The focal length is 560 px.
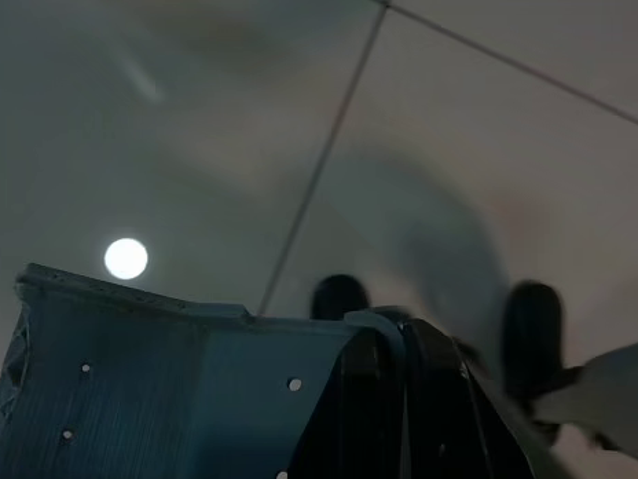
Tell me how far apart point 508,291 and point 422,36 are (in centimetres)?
31.4

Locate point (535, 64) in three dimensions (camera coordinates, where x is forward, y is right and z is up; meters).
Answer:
(0.668, 0.259, 0.209)

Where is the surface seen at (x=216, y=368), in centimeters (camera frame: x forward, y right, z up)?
(12.6, -2.3, -2.9)

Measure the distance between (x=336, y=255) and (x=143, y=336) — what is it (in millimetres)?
519

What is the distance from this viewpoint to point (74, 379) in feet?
0.407

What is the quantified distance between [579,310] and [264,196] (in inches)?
15.77

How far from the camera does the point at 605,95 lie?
2.223 feet

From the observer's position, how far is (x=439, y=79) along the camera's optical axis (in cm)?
65.7

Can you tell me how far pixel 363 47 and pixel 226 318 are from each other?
0.580m

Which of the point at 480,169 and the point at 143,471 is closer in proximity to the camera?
the point at 143,471

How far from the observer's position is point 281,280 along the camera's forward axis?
0.641m

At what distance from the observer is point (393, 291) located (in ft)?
2.129

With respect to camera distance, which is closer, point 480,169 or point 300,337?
point 300,337

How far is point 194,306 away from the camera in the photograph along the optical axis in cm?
13.2

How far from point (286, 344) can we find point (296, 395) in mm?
12

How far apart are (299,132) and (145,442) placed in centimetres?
55.2

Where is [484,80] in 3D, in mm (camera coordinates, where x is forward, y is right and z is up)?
(661, 196, 187)

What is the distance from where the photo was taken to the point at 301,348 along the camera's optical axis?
0.405 feet

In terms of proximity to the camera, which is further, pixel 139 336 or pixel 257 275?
pixel 257 275

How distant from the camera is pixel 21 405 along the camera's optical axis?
119 mm

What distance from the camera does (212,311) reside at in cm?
13.1
